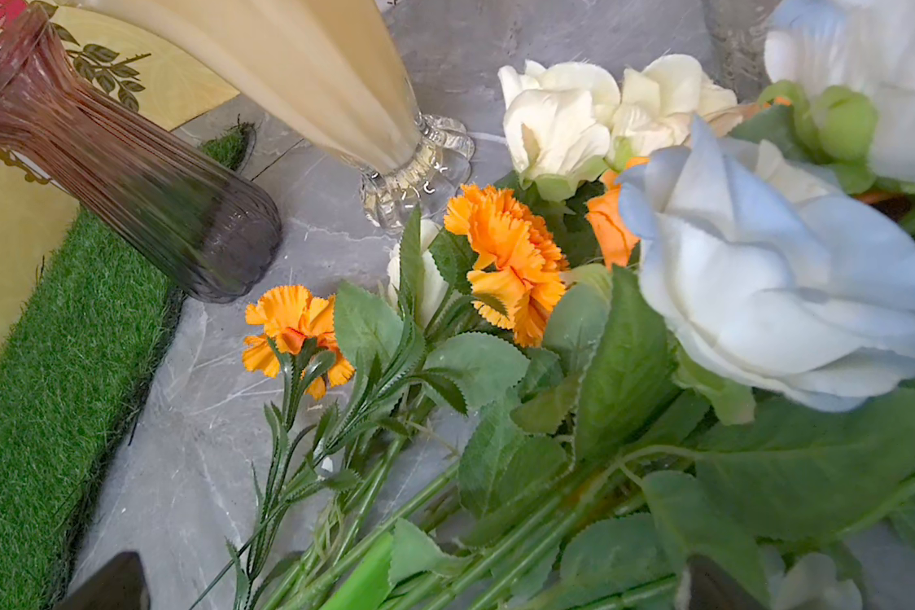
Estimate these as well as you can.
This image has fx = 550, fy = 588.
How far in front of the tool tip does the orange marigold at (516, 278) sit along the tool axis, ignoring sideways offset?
Roughly 157 mm ahead of the tips.
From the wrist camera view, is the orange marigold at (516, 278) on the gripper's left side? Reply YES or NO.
NO.
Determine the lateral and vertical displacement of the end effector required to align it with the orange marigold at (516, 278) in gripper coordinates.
The gripper should go 50 mm right and 26 mm down.
